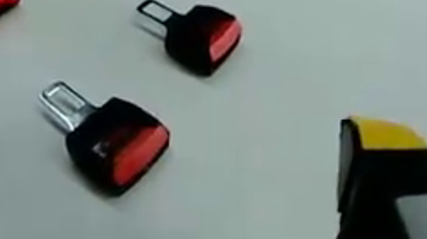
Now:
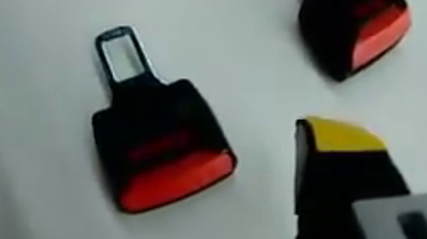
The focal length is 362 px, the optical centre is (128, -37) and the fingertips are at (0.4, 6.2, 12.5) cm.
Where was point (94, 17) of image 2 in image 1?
[26, 84]
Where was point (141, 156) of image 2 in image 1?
[107, 150]
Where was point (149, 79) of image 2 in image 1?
[89, 107]
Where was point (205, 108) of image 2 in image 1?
[135, 107]
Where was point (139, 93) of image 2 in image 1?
[88, 115]
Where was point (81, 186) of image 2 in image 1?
[72, 191]
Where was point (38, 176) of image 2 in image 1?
[36, 198]
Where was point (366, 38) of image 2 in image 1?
[215, 42]
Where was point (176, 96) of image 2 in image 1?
[113, 106]
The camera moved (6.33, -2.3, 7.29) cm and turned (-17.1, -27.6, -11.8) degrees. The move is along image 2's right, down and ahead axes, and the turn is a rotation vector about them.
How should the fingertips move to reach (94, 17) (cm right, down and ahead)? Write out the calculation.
In image 1: (26, 84)
Lens distortion: too large to triangulate
Depth ~ 20.1 cm
Right of the camera = (x - centre x) * depth / focal length = (94 - 128) * 20.1 / 362 = -1.9 cm
Down from the camera = (y - centre y) * depth / focal length = (17 - (-37)) * 20.1 / 362 = 3.0 cm
From the fingertips = (right, down, depth) - fingertips = (-1.9, 3.0, 20.1) - (0.4, 6.2, 12.5) = (-2.3, -3.2, 7.6) cm
Is that point where the fingertips would close? no
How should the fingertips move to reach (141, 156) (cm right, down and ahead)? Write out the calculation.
In image 1: (107, 150)
Lens distortion: too large to triangulate
Depth ~ 12.0 cm
Right of the camera ~ 0.5 cm
Down from the camera ~ 7.1 cm
From the fingertips = (right, down, depth) - fingertips = (0.5, 7.1, 12.0) - (0.4, 6.2, 12.5) = (0.1, 0.9, -0.5) cm
Is that point where the fingertips would close? yes
